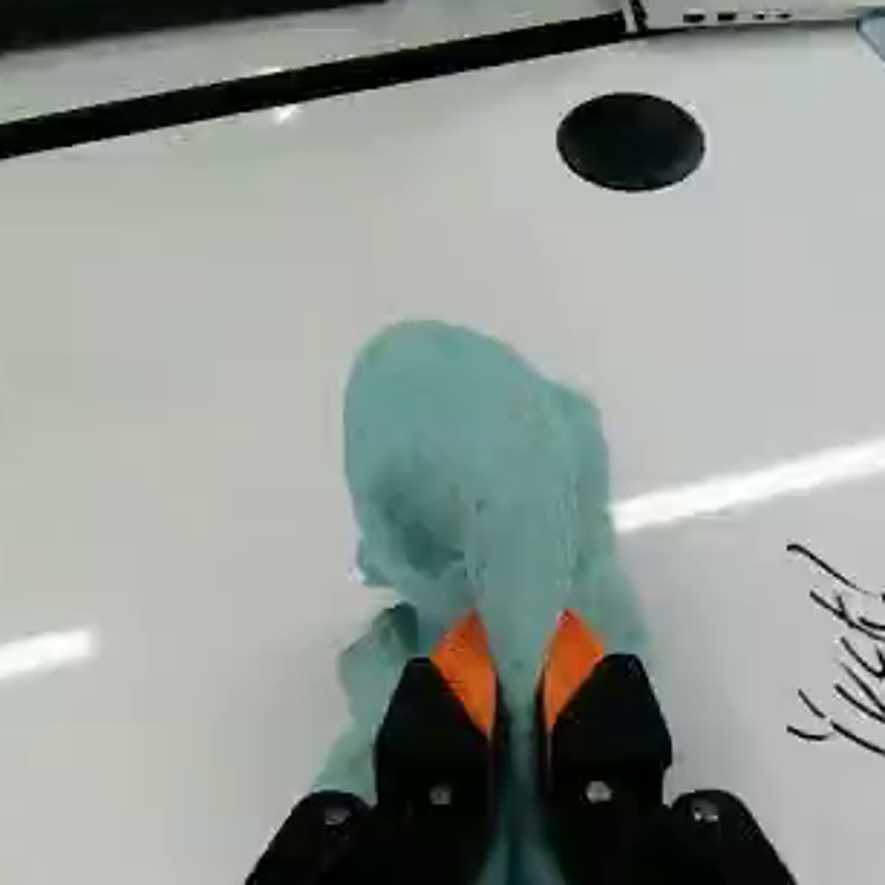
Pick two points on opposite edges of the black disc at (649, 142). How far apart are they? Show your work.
Physical size ≈ 8.9 cm
Endpoints: (557, 142), (704, 142)
Size in pixels = 704 - 557 = 147 px
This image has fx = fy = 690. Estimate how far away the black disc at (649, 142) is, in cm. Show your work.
Distance = focal length * physical size / size in pixels = 690 * 8.9 / 147 = 41.8 cm
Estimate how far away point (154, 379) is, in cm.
34.4
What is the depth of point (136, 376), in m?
0.345
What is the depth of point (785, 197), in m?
0.397
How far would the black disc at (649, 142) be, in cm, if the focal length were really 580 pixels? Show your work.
Distance = focal length * physical size / size in pixels = 580 * 8.9 / 147 = 35.1 cm
